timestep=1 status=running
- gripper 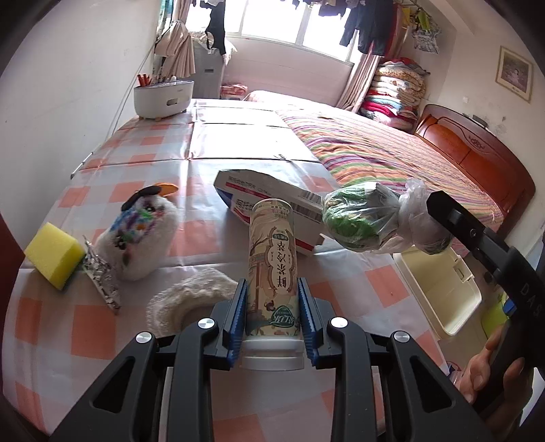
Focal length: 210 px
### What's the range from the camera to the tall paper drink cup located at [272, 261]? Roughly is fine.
Around 4 inches.

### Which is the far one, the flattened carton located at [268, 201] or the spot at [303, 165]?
The spot at [303, 165].

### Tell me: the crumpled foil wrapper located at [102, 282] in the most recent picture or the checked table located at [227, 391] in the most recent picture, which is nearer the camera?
The checked table.

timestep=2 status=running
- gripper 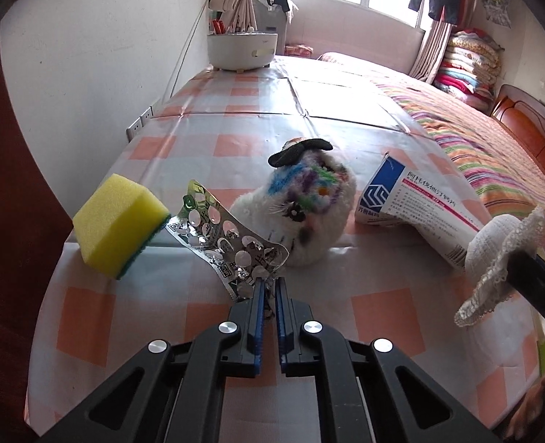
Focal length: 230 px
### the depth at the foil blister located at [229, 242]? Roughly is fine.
Around 5 inches.

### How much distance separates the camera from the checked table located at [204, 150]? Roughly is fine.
Around 10 inches.

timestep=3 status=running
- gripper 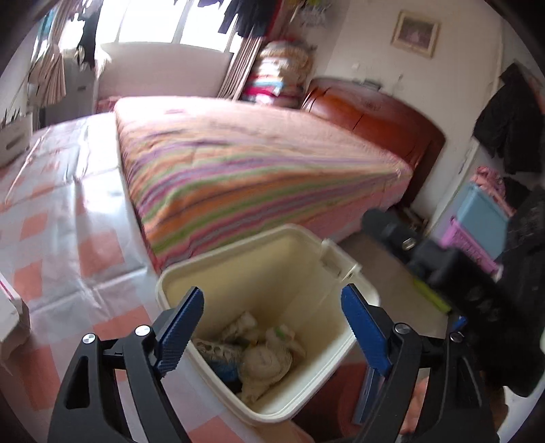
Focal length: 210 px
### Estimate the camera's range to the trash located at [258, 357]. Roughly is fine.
Around 11 inches.

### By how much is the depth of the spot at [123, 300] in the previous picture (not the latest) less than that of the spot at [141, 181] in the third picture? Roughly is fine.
8 inches.

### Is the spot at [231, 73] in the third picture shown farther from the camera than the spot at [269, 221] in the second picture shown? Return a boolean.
True

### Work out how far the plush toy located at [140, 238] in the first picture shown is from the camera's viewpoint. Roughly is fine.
Around 6 inches.

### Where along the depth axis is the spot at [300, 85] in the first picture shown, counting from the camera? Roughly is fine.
Around 90 inches.

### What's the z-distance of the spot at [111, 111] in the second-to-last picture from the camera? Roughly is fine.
Around 16 inches.

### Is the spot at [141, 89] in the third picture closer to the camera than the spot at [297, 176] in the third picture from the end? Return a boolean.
False

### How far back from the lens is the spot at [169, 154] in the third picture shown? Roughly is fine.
Around 15 inches.

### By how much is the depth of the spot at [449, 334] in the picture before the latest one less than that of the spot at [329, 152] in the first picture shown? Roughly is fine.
17 inches.

